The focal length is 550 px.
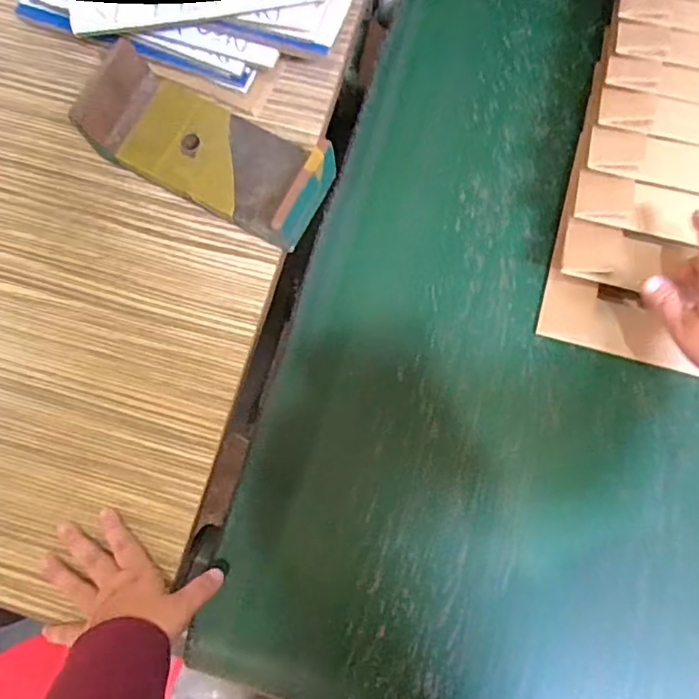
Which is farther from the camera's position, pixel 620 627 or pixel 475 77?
pixel 475 77

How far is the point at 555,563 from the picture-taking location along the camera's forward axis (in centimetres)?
52.3

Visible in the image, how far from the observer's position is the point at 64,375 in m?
0.542

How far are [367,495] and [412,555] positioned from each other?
0.069m

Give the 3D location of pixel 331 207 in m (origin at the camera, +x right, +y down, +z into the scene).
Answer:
(-0.020, -0.157, 0.614)

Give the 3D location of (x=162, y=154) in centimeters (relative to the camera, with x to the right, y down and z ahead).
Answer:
(-18.6, -19.4, 55.2)

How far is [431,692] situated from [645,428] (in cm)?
32.0

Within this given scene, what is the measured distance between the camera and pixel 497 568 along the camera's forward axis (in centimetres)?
52.3

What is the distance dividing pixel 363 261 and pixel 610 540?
366 mm

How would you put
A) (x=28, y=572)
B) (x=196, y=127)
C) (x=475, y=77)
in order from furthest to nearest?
(x=475, y=77)
(x=196, y=127)
(x=28, y=572)

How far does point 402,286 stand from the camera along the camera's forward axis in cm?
59.2

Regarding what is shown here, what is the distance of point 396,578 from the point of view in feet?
1.709

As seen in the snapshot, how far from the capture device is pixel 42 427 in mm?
531

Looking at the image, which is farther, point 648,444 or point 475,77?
point 475,77

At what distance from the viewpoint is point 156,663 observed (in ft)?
1.336

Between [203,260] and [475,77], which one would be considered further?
[475,77]

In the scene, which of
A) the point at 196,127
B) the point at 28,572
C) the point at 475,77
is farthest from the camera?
the point at 475,77

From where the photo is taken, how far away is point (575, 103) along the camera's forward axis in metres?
0.637

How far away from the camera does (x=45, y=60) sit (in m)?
0.610

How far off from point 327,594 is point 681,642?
0.318m

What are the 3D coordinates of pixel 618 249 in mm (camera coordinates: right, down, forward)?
(257, -95, 529)

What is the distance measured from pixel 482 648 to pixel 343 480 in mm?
196

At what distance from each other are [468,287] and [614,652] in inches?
14.52
